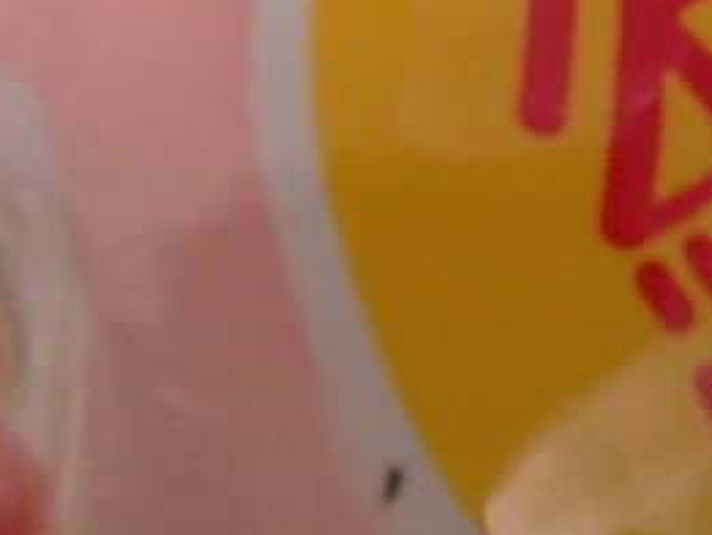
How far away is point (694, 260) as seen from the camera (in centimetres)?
5.5

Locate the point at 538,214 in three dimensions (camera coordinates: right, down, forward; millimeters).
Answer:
(9, -3, 54)

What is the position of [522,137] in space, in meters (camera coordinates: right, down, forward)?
(0.009, -0.007, 0.055)

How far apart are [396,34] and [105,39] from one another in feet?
0.053

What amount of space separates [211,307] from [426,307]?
1.1 cm

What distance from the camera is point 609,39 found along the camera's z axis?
56 mm

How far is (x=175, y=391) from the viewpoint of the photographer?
55 mm

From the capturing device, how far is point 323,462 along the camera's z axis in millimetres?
53

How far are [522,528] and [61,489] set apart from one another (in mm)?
24

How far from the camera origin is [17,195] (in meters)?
0.062

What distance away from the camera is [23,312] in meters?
0.062

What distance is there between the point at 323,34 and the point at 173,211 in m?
0.012

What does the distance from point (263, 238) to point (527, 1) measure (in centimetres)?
1.9

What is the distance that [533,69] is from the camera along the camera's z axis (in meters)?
0.055

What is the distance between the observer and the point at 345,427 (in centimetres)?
5.3

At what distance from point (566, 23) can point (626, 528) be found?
26 mm

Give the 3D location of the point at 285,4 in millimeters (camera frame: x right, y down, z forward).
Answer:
(-4, -14, 56)

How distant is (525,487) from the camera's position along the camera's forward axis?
0.053 m
